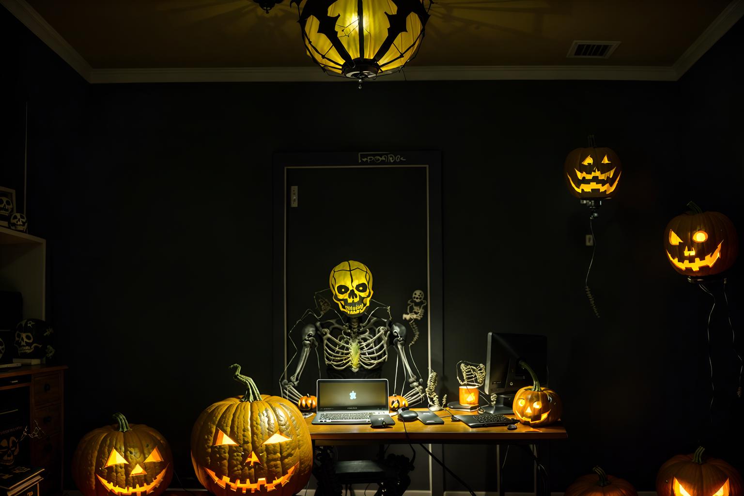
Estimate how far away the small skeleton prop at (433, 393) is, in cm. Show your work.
Endpoints: (430, 369), (439, 410)
Real size ≈ 25.4 cm
Apparent size = √((439 − 430)² + (410 − 369)²) = 42 px
Focal length ≈ 550 px
Depth = focal length × real size ÷ apparent size = 550 × 25.4 ÷ 42 = 332.6 cm
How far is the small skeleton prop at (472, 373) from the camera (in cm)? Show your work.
Endpoints: (456, 373), (485, 373)
Real size ≈ 18.8 cm
Apparent size = 485 − 456 = 29 px
Depth = focal length × real size ÷ apparent size = 550 × 18.8 ÷ 29 = 356.6 cm
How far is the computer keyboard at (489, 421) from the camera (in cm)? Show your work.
Endpoints: (461, 421), (514, 418)
Real size ≈ 28.6 cm
Apparent size = √((514 − 461)² + (421 − 418)²) = 53 px
Depth = focal length × real size ÷ apparent size = 550 × 28.6 ÷ 53 = 296.8 cm
